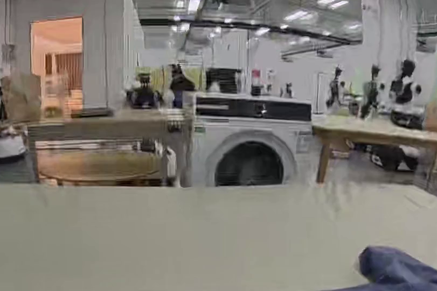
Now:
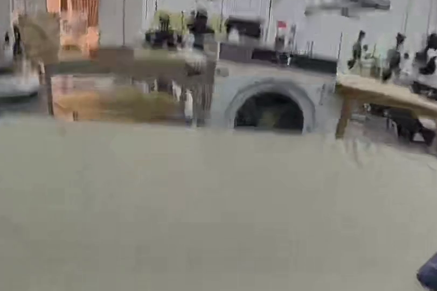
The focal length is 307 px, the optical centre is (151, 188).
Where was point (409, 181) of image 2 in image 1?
[390, 214]
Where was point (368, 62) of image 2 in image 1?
[346, 99]
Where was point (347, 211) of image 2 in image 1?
[326, 256]
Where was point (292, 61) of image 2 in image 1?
[267, 109]
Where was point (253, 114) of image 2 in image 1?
[234, 168]
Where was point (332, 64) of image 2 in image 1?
[307, 107]
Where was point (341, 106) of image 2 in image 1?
[321, 149]
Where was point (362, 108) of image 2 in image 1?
[345, 146]
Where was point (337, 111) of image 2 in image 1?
[316, 155]
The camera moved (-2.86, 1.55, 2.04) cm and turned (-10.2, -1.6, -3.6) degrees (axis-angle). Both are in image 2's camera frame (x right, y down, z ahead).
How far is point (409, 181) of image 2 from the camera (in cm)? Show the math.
Match in image 1: (390, 214)
Lens distortion: too large to triangulate
Depth: about 66.0 cm
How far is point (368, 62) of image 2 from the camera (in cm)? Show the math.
Match in image 1: (346, 99)
Lens distortion: too large to triangulate
Depth: about 501.0 cm
